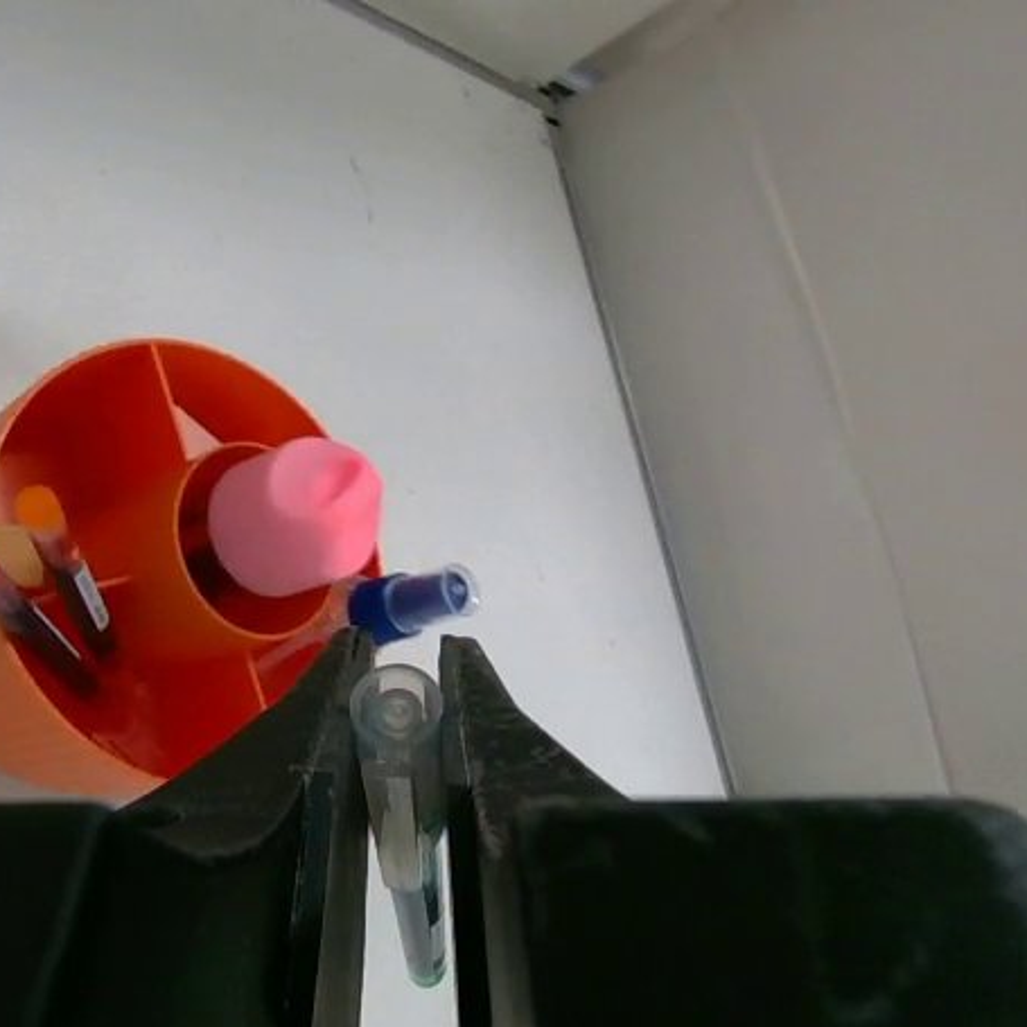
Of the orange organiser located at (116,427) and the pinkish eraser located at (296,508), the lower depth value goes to the pinkish eraser.
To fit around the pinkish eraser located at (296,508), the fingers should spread five centimetres.
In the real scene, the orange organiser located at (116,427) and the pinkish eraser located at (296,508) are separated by ten centimetres, point to point.
